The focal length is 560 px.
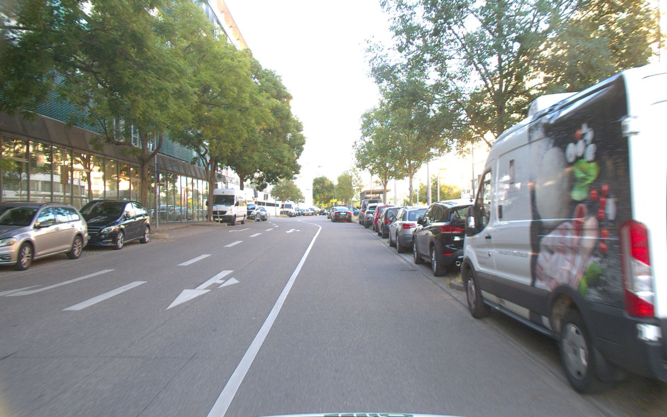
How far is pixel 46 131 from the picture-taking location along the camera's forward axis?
2161cm

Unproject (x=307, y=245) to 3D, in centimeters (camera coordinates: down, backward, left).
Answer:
(146, -2142, 120)

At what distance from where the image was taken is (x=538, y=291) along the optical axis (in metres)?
5.48

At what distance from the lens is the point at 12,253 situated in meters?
12.4

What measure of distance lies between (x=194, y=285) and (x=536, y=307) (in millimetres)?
7013

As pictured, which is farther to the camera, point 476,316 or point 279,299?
point 279,299

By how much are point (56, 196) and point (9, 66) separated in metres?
11.3

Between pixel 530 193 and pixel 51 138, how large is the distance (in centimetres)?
2209

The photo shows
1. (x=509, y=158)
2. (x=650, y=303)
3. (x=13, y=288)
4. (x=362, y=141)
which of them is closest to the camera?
(x=650, y=303)

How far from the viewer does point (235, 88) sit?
68.8ft

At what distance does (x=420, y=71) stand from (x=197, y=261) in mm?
7843

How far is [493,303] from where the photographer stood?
7184 mm

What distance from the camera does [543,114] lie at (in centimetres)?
547

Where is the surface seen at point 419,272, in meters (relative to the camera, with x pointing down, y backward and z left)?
(1.54, -13.33, -1.92)

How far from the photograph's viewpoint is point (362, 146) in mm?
35265

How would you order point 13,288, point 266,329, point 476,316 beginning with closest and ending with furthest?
point 266,329, point 476,316, point 13,288

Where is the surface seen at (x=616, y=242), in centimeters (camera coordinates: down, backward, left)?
(26, -405, -200)

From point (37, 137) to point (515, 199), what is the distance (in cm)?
2128

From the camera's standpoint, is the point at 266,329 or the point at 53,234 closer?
the point at 266,329

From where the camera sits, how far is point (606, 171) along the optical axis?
165 inches

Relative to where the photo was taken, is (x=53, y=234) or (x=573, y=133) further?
(x=53, y=234)

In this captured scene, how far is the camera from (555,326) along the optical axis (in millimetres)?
5293

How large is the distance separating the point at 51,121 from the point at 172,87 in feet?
30.0
